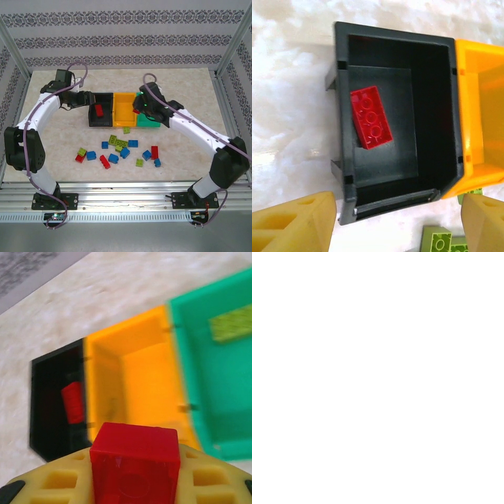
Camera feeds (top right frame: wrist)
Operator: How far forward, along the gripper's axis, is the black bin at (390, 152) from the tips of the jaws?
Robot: 149 mm
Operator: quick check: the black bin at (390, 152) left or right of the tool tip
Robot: Left
